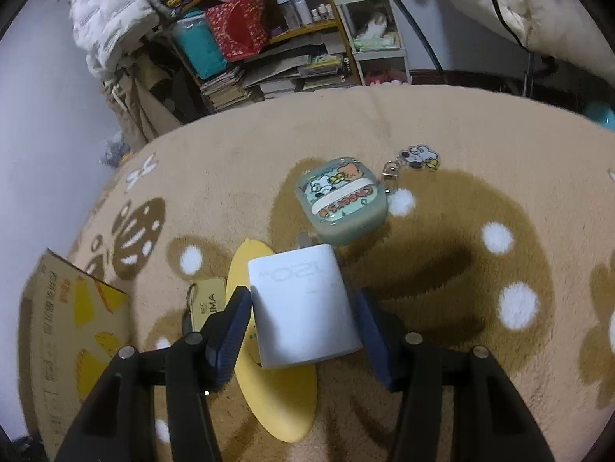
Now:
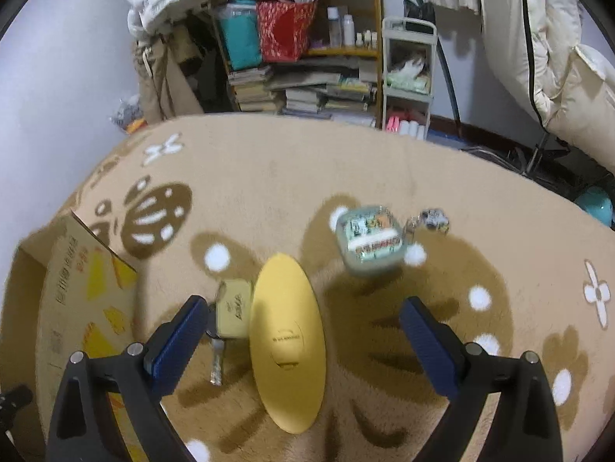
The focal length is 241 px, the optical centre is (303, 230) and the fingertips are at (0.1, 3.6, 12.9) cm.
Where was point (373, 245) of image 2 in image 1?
[340, 203]
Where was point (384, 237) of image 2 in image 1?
[353, 190]
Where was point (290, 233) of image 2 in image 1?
[257, 214]
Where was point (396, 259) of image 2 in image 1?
[374, 212]
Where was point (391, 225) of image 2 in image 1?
[361, 175]
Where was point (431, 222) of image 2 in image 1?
[414, 161]
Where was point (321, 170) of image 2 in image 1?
[283, 141]
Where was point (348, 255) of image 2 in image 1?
[314, 221]
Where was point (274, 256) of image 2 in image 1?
[242, 243]
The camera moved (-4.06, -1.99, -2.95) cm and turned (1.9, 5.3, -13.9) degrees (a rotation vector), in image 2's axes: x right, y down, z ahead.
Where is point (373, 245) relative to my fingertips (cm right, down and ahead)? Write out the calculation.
In image 1: (340, 203)
Lens distortion: small
With the camera's turn undone = (340, 203) rotated by (-1.9, -5.3, 13.9) degrees = (322, 218)
Shift in x = 322 − 373 = -51 px
Pixels from centre = 322 − 303 = 19 px
Depth = (focal length × move right − pixels from centre × move ahead) ÷ shift = (241 × (-4.06) − 19 × (-2.95)) ÷ (-51) = (-978.46 − (-56.05)) ÷ (-51) = -922.41 ÷ (-51) = 18.1 cm
Right of the camera ≈ 5.4 cm
Down from the camera ≈ 1.2 cm
From the fingertips = (right, down, depth) − fingertips = (5.4, 1.2, 18.1) − (0.1, 3.6, 12.9) = (5.3, -2.4, 5.2) cm
Between the fingers? no
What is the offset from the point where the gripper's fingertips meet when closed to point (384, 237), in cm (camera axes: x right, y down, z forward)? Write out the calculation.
In image 1: (353, 190)
Lens distortion: small
With the camera's turn undone = (353, 190) rotated by (-1.9, -5.3, 13.9) degrees = (337, 209)
Shift in x = 337 − 384 = -47 px
Pixels from centre = 337 − 303 = 34 px
Depth = (focal length × move right − pixels from centre × move ahead) ÷ shift = (241 × (-4.06) − 34 × (-2.95)) ÷ (-47) = (-978.46 − (-100.3)) ÷ (-47) = -878.16 ÷ (-47) = 18.7 cm
Right of the camera ≈ 6.6 cm
Down from the camera ≈ 0.5 cm
From the fingertips = (right, down, depth) − fingertips = (6.6, 0.5, 18.7) − (0.1, 3.6, 12.9) = (6.5, -3.1, 5.8) cm
Between the fingers? no
